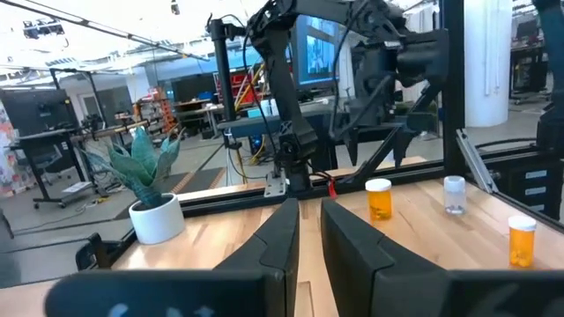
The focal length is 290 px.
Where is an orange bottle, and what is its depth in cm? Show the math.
Position in the image: (379, 198)
Edge pixels: (377, 179), (383, 219)
Size in the image = sqrt((383 - 377)^2 + (219 - 179)^2) = 40 px
True size ≈ 7.4 cm
Depth = focal length * true size / size in the image = 290 * 7.4 / 40 = 53.6 cm
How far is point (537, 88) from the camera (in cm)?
456.7
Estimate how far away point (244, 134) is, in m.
1.11
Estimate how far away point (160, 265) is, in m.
0.49
